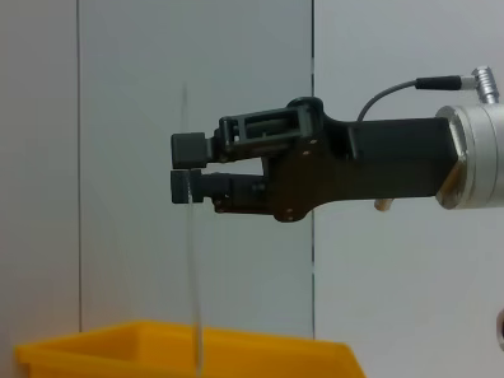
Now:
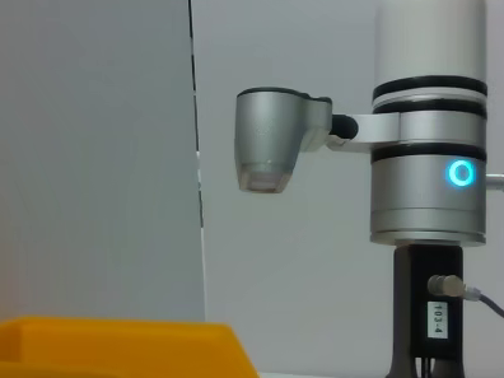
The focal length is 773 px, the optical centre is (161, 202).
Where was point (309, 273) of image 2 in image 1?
[427, 298]
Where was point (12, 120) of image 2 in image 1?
[141, 129]
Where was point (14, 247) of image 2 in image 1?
[136, 252]
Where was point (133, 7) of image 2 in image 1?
[260, 22]
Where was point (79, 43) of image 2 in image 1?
[208, 57]
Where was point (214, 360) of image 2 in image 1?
out of view
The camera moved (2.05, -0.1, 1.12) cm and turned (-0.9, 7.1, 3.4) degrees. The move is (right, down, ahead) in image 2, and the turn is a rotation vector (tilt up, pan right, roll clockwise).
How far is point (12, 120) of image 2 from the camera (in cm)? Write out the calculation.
Match in image 1: (141, 129)
Lens distortion: small
Without the rotation = (141, 129) rotated by (0.9, -7.1, -3.4) degrees = (40, 120)
Disparity in x = 40 − 12 = 28 px
Pixels from centre = 40 − 161 = -121 px
Depth = (focal length × move right − pixels from centre × move ahead) ÷ disparity = (773 × 2.05 − (-121) × 1.12) ÷ 28 = (1584.65 − (-135.52)) ÷ 28 = 1720.17 ÷ 28 = 61.4 cm
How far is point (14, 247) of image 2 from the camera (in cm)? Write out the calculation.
Match in image 1: (136, 252)
Lens distortion: small
Without the rotation = (136, 252) rotated by (0.9, -7.1, -3.4) degrees = (42, 245)
Disparity in x = 42 − 14 = 28 px
Pixels from centre = 42 − 161 = -119 px
Depth = (focal length × move right − pixels from centre × move ahead) ÷ disparity = (773 × 2.05 − (-119) × 1.12) ÷ 28 = (1584.65 − (-133.28)) ÷ 28 = 1717.93 ÷ 28 = 61.4 cm
